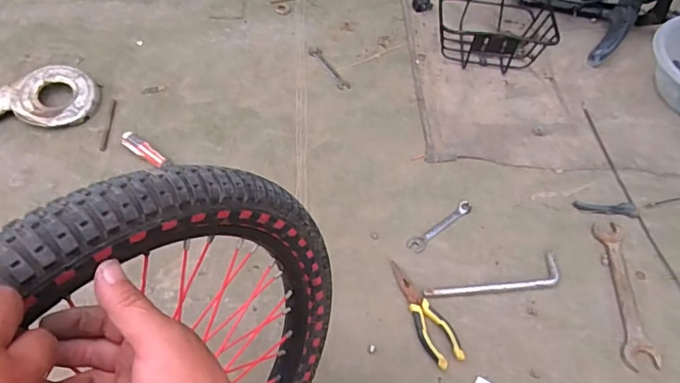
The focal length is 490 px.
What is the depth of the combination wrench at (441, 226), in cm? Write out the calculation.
Edge pixels: (409, 249), (470, 205)
True size parallel to the image plane ≈ 13.9 cm
Size in pixels = √((470 − 409)² + (249 − 205)²) = 75 px
Distance from the camera = focal length × true size / size in pixels = 490 × 13.9 / 75 = 90.8 cm
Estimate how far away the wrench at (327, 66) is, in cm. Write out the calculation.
Edge pixels: (310, 47), (346, 89)
True size parallel to the image plane ≈ 12.6 cm
Size in pixels = √((346 − 310)² + (89 − 47)²) = 55 px
Distance from the camera = focal length × true size / size in pixels = 490 × 12.6 / 55 = 112.3 cm
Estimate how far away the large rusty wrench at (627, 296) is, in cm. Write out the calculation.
Edge pixels: (593, 224), (639, 371)
True size parallel to the image plane ≈ 26.6 cm
Size in pixels = √((639 − 593)² + (371 − 224)²) = 154 px
Distance from the camera = focal length × true size / size in pixels = 490 × 26.6 / 154 = 84.6 cm
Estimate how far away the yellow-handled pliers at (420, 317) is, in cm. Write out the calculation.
Edge pixels: (391, 268), (448, 363)
True size parallel to the image plane ≈ 17.9 cm
Size in pixels = √((448 − 391)² + (363 − 268)²) = 111 px
Distance from the camera = focal length × true size / size in pixels = 490 × 17.9 / 111 = 79.0 cm
